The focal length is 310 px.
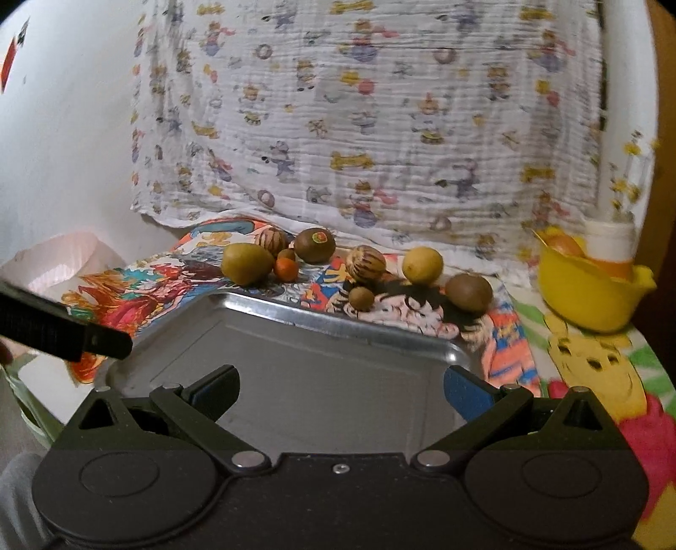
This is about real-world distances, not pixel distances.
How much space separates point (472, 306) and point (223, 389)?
32.4 cm

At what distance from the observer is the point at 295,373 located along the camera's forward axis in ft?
0.855

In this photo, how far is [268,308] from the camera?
333 millimetres

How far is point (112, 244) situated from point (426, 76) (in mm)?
944

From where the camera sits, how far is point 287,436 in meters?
0.202

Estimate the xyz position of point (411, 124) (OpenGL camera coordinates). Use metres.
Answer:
(0.108, 0.259, -0.434)

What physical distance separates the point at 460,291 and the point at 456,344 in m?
0.105

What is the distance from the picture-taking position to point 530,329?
0.334 m

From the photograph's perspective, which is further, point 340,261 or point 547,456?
point 340,261

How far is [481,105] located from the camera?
0.388 m

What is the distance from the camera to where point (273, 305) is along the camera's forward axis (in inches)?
13.08

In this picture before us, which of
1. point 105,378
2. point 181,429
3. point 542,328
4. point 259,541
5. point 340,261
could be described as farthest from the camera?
point 340,261

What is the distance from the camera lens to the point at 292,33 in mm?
407

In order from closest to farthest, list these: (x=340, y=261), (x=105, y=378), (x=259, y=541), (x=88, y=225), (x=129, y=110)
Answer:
(x=259, y=541) < (x=105, y=378) < (x=340, y=261) < (x=129, y=110) < (x=88, y=225)

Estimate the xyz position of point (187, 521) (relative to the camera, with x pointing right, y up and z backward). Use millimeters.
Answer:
(-25, -36, -36)

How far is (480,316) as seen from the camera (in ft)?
1.197

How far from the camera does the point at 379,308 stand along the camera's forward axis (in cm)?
37.1

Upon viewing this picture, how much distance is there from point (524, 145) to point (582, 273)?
0.221 metres

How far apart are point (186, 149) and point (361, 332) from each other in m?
0.546

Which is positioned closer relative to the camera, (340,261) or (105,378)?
(105,378)

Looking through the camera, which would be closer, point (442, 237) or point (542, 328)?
point (542, 328)

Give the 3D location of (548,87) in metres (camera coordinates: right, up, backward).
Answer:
(0.326, 0.321, -0.339)

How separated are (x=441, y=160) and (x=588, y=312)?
31.2 cm
